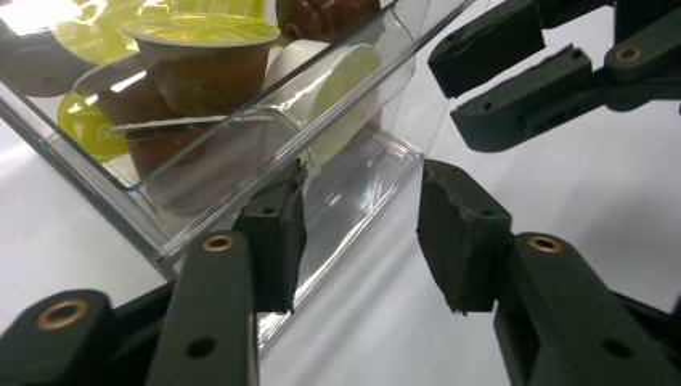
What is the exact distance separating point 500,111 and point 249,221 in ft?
0.274

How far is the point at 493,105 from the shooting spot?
0.110 m

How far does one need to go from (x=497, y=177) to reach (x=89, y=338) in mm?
217

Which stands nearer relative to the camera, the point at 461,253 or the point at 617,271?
the point at 461,253

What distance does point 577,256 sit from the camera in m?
0.066

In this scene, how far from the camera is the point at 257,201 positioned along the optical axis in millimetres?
82

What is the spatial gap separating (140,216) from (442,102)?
0.754 feet

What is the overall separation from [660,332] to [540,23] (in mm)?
110

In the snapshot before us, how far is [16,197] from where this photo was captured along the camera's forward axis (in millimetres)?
193

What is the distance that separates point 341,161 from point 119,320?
158 mm

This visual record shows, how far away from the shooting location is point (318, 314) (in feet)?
0.544

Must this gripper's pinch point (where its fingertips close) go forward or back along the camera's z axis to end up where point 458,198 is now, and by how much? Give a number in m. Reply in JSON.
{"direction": "back", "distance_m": 0.029}

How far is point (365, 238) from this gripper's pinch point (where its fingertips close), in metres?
0.087

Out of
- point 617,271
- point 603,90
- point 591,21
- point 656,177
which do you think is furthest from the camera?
point 591,21

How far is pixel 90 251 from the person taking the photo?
0.583 ft

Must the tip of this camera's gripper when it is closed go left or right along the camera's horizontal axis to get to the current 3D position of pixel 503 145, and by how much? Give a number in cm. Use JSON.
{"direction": "right", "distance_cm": 5.2}

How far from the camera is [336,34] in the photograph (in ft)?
0.501

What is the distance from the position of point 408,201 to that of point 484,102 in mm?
99

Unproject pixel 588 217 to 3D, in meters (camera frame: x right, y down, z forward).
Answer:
(0.147, 0.015, 0.205)

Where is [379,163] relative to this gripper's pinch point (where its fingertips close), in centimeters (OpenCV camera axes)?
(2.0, -1.4, 11.0)

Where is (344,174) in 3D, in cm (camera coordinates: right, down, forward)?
(0.2, -1.1, 21.0)

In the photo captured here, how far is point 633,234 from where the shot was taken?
20.0cm

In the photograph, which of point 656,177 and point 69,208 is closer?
point 69,208

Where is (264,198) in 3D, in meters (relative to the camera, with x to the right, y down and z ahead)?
(-0.018, 0.001, 0.082)

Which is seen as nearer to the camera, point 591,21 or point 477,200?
point 477,200

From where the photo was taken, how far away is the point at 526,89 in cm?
10.5

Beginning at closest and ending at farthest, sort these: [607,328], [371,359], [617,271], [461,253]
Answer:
[607,328] < [461,253] < [371,359] < [617,271]
